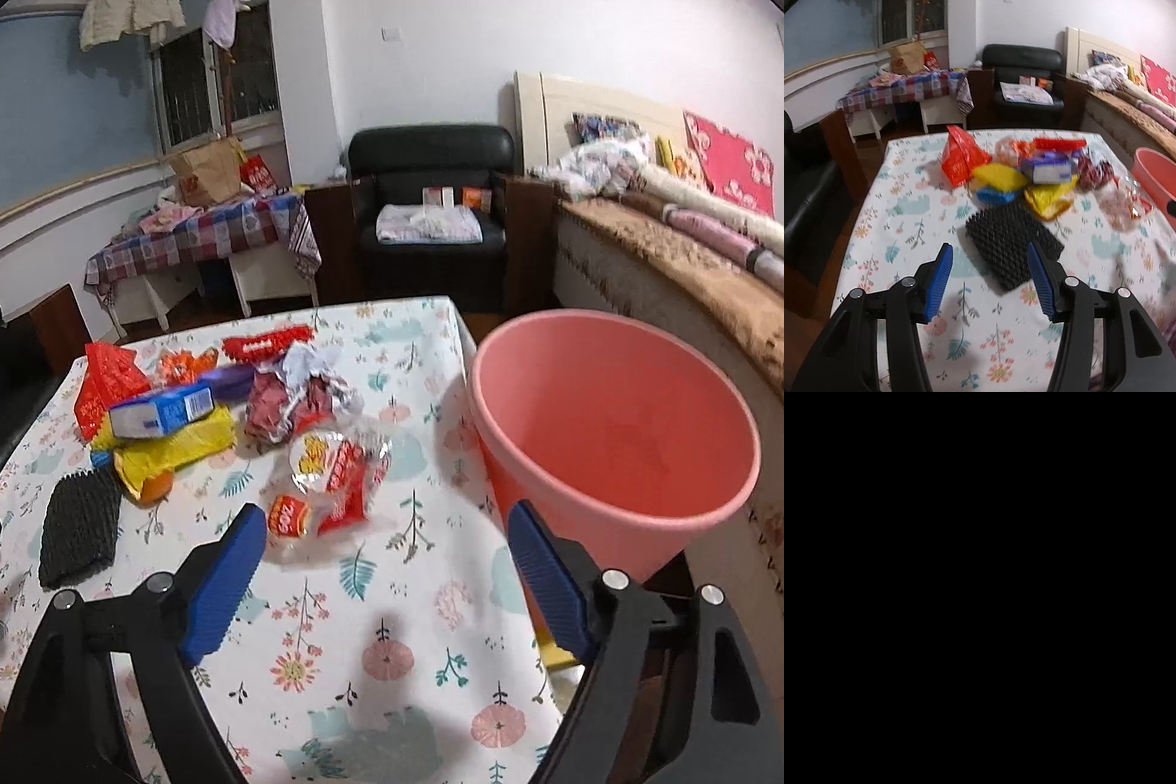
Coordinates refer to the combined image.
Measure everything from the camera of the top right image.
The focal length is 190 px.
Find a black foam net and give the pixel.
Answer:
[1013,241]

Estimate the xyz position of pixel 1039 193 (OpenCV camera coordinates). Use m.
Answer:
(0.073, -0.004, 0.224)

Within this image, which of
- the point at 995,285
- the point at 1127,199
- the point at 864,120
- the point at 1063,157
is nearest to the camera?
the point at 995,285

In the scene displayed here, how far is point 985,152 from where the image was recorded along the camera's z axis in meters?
0.301

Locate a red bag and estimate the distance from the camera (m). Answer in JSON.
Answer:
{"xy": [962, 157], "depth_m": 0.271}

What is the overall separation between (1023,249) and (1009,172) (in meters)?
0.119

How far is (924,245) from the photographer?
20.5cm

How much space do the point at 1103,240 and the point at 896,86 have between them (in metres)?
1.594

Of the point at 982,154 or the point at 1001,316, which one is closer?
the point at 1001,316

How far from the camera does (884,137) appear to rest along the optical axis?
158.1 cm

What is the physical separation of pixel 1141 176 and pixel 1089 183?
0.475ft

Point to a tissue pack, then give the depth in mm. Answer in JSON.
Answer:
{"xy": [1049, 170], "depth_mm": 212}

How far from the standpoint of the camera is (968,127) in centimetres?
143.7

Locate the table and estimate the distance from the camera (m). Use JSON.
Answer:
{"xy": [905, 210], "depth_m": 0.245}

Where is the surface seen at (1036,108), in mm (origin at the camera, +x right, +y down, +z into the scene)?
(403, -634, 1183)

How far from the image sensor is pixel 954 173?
0.267 metres

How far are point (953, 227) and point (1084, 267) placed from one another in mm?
163

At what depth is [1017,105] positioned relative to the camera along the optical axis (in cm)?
118.5

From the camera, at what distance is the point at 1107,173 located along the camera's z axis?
0.834ft

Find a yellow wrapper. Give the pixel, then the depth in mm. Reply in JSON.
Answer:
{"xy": [1049, 196], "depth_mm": 225}

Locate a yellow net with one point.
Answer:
(998, 178)

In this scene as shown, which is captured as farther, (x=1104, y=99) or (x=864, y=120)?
(x=864, y=120)

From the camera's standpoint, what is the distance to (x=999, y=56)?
1.378 meters
